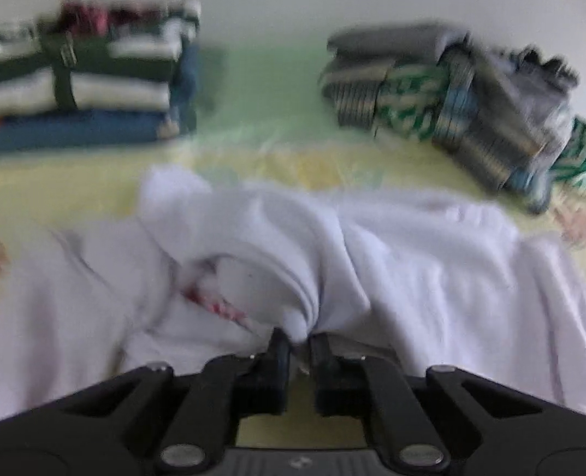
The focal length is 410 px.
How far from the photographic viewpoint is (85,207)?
30.1 cm

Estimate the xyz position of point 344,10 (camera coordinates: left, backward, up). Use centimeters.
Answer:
(-6.8, -48.6, 30.8)

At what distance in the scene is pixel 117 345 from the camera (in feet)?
0.646

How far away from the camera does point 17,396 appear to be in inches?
6.70

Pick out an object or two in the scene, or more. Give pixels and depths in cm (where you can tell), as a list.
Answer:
- white garment (428,257)
- pale yellow bed (19,181): 31.3 cm

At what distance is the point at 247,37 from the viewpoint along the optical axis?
50.3 centimetres

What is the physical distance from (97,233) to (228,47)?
0.378 m

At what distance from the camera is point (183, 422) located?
7.1 centimetres

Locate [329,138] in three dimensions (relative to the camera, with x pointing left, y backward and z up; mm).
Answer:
(-36, -400, 100)

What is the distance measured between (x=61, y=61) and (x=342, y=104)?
0.286 m

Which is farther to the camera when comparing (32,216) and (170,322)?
(32,216)

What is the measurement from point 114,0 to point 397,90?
1.251 feet

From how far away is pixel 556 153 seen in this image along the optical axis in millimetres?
388

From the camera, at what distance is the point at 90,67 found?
291 mm

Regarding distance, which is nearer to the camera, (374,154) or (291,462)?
(291,462)

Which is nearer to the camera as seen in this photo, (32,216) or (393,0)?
(32,216)

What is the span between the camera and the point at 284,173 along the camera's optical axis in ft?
1.165

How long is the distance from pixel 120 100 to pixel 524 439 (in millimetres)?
355
